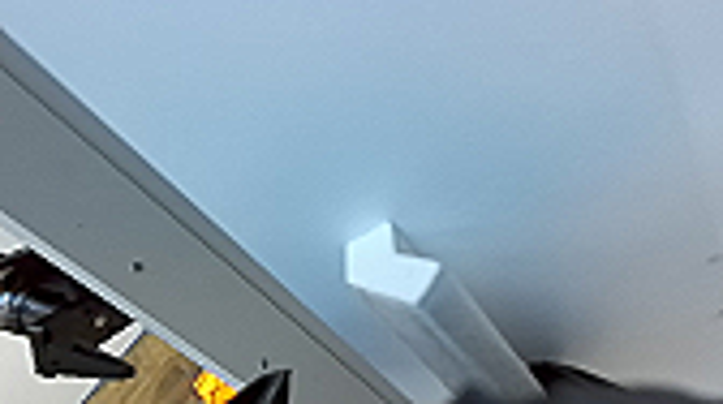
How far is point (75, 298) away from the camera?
309mm

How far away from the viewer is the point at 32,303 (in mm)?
300

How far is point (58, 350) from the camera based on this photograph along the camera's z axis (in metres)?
0.289

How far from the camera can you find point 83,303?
311 millimetres

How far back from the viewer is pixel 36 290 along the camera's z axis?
30.4 cm
